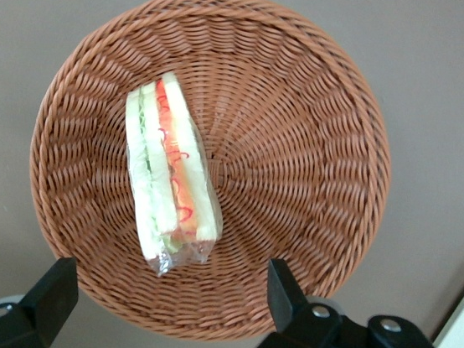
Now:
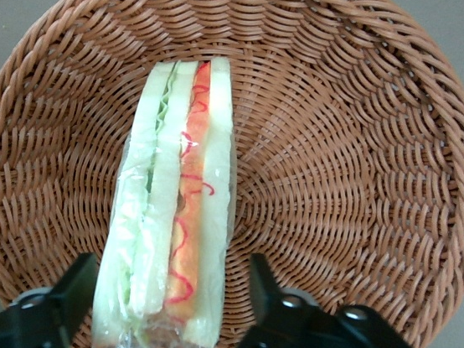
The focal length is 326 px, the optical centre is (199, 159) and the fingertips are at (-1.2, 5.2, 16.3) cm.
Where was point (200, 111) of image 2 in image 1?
[165, 111]
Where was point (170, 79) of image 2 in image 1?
[140, 100]
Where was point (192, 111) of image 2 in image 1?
[160, 113]
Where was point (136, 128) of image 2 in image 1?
[130, 137]
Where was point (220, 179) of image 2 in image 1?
[190, 146]
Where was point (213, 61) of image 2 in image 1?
[164, 77]
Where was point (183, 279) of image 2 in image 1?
[185, 208]
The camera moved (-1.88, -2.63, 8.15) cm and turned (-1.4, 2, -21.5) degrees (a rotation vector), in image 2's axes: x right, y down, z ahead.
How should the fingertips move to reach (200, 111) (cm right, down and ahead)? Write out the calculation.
Same point in image 1: (165, 111)
Lens distortion: small
With the camera's turn undone = (165, 111) rotated by (1.4, -2, 21.5) degrees = (175, 92)
Disparity in x = 175 − 200 = -25 px
Pixels from centre = 175 − 199 = -24 px
Depth = (focal length × move right − pixels from centre × move ahead) ÷ disparity = (326 × (-1.88) − (-24) × 8.15) ÷ (-25) = (-612.88 − (-195.6)) ÷ (-25) = -417.28 ÷ (-25) = 16.7 cm
Right of the camera = (x − centre x) × depth ÷ focal length = (200 − 199) × 16.7 ÷ 326 = 0.1 cm
Down from the camera = (y − centre y) × depth ÷ focal length = (111 − 159) × 16.7 ÷ 326 = -2.5 cm
Offset = (right, down, depth) − fingertips = (0.1, -2.5, 16.7) − (-1.2, 5.2, 16.3) = (1.3, -7.7, 0.4) cm
Between the fingers? no
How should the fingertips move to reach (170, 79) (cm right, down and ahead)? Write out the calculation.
Same point in image 1: (140, 100)
Lens distortion: small
With the camera's turn undone = (140, 100) rotated by (1.4, -2, 21.5) degrees = (156, 72)
Disparity in x = 156 − 170 = -14 px
Pixels from centre = 156 − 199 = -43 px
Depth = (focal length × move right − pixels from centre × move ahead) ÷ disparity = (326 × (-1.88) − (-43) × 8.15) ÷ (-14) = (-612.88 − (-350.45)) ÷ (-14) = -262.43 ÷ (-14) = 18.7 cm
Right of the camera = (x − centre x) × depth ÷ focal length = (170 − 199) × 18.7 ÷ 326 = -1.7 cm
Down from the camera = (y − centre y) × depth ÷ focal length = (79 − 159) × 18.7 ÷ 326 = -4.6 cm
Offset = (right, down, depth) − fingertips = (-1.7, -4.6, 18.7) − (-1.2, 5.2, 16.3) = (-0.5, -9.8, 2.4) cm
Between the fingers? no
